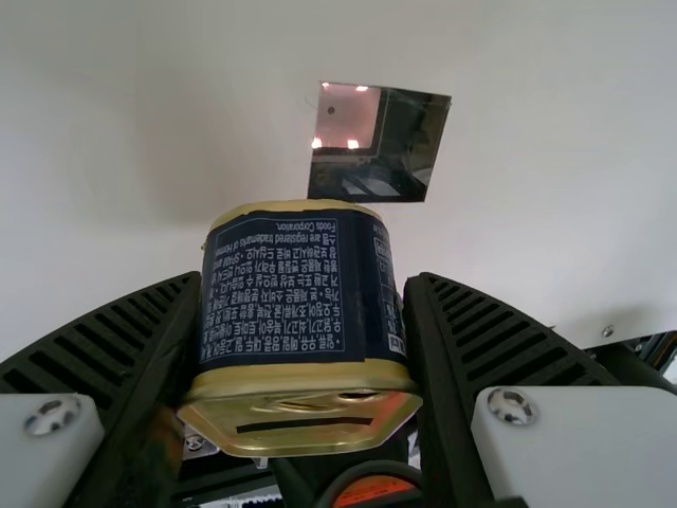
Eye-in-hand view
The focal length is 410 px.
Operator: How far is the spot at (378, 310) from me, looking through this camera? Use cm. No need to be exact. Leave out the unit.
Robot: 10
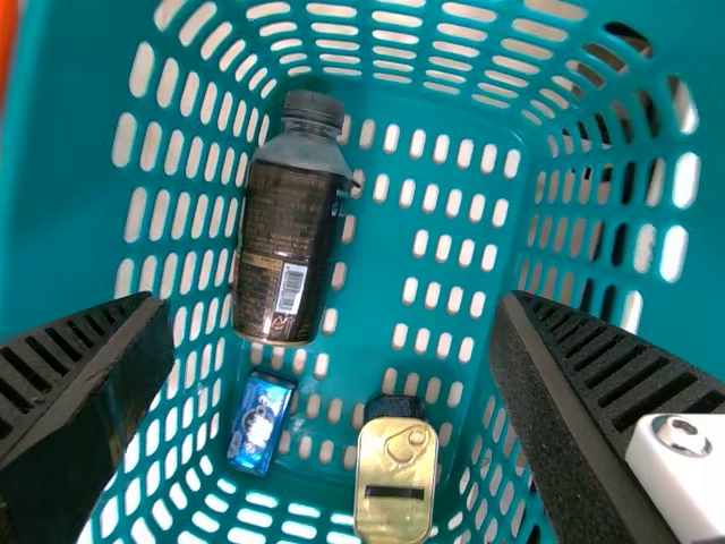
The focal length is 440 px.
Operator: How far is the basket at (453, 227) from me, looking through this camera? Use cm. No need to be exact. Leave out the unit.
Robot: 34
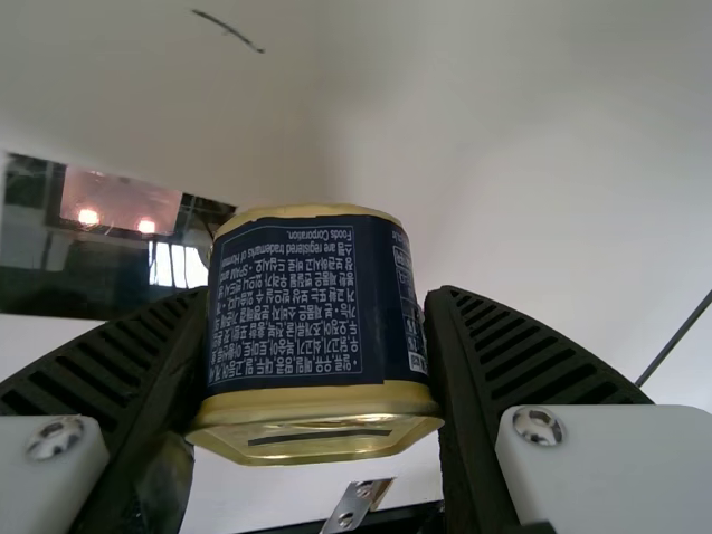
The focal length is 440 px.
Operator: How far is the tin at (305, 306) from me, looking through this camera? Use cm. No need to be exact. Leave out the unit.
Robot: 10
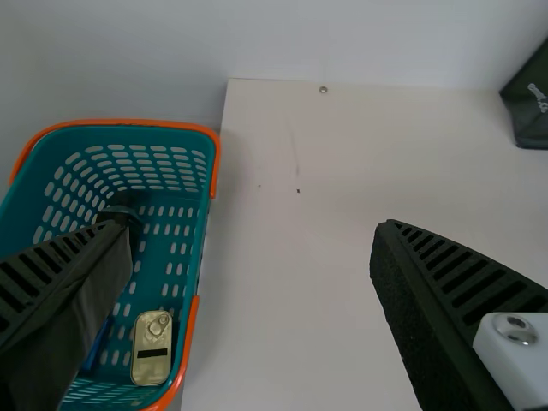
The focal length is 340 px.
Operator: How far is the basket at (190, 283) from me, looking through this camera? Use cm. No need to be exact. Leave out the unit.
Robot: 37
